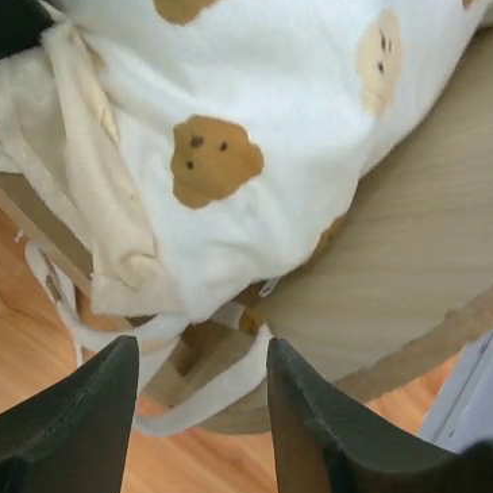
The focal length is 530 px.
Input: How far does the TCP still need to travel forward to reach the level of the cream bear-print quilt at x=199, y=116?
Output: about 9.1 centimetres
